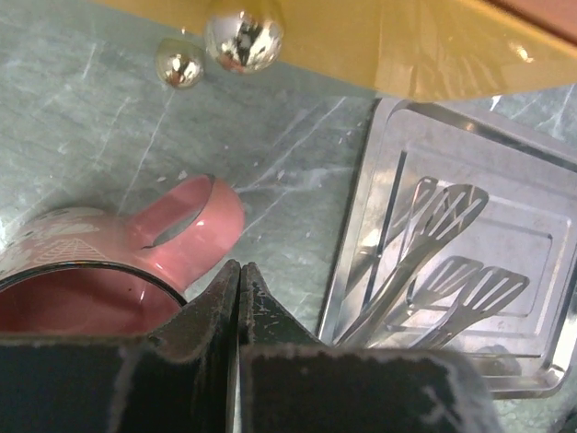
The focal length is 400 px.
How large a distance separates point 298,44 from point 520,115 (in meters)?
0.317

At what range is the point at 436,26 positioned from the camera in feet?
0.356

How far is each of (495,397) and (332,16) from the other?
0.450 m

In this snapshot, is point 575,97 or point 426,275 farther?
point 575,97

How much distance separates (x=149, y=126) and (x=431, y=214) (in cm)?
23.5

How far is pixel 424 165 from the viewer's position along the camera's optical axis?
1.077ft

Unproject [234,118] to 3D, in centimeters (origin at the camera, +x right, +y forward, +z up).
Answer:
(-3.5, 25.0, 6.2)

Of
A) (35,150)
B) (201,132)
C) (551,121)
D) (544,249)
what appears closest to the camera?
(35,150)

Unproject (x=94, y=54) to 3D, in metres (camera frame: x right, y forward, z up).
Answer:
(-0.106, 0.208, 0.088)

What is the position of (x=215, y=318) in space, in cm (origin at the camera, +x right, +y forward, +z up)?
(-1.6, 8.8, -2.3)

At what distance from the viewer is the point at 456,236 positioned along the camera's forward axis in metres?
0.360

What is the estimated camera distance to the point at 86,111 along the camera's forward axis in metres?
0.211

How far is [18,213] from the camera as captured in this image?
0.669ft

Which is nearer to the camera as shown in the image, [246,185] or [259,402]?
[259,402]

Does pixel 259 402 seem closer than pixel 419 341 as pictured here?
Yes

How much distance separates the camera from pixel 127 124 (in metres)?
0.222

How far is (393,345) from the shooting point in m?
0.345

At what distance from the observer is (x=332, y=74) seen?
15.9cm

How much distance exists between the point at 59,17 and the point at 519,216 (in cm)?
40.5

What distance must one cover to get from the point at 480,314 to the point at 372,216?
17.3cm

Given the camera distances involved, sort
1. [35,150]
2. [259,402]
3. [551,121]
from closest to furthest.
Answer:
[259,402]
[35,150]
[551,121]

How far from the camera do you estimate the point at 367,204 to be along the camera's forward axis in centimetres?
30.9

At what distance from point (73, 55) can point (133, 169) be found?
6.8 centimetres
